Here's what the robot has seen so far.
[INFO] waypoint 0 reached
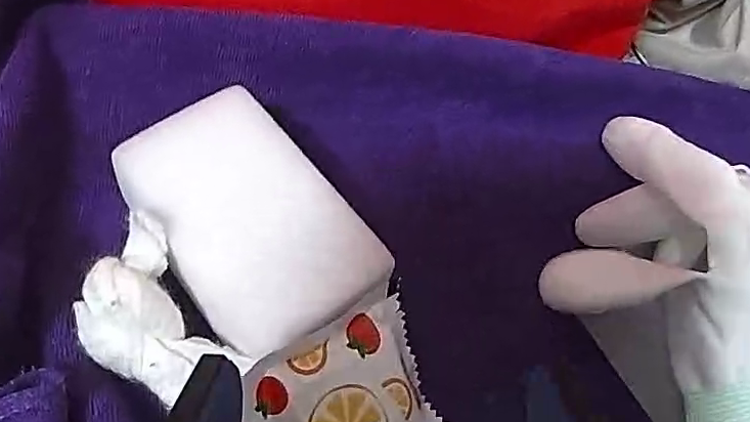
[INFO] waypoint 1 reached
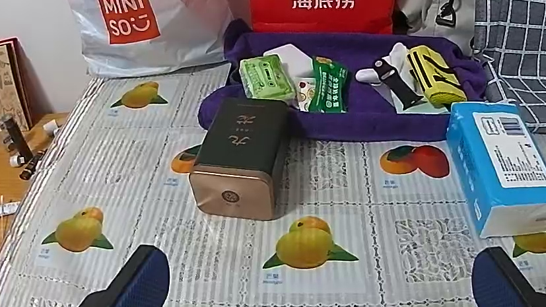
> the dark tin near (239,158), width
8.3 cm
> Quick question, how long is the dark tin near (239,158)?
13.1 cm
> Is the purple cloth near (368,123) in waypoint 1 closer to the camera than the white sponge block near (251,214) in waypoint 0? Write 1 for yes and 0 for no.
0
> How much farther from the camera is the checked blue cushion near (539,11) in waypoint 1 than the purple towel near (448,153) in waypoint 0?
31.9 cm
